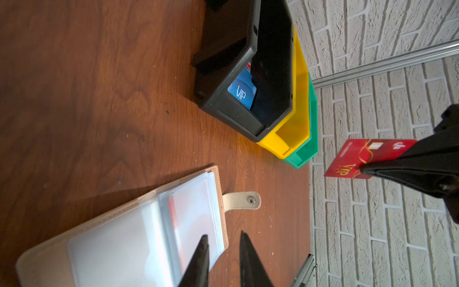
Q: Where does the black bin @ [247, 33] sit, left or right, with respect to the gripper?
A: Looks like right.
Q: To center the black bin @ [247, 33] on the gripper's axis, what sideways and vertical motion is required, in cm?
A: Move 2.1 centimeters to the right and 10.9 centimeters up.
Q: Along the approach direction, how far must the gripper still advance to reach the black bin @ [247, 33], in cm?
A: Looks like 9.9 centimeters.
